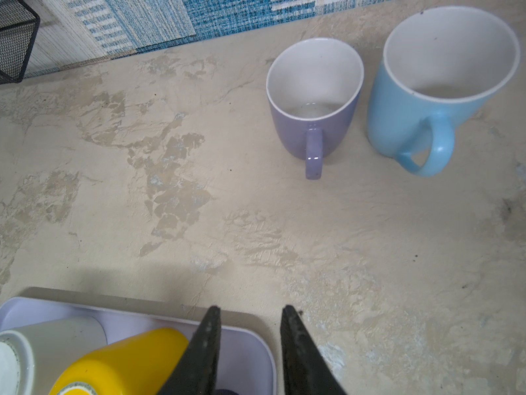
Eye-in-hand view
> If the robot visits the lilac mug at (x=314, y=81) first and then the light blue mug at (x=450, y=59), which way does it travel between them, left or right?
Right
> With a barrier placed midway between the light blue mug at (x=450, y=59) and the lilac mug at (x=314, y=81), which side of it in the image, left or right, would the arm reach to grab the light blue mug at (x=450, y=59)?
Right
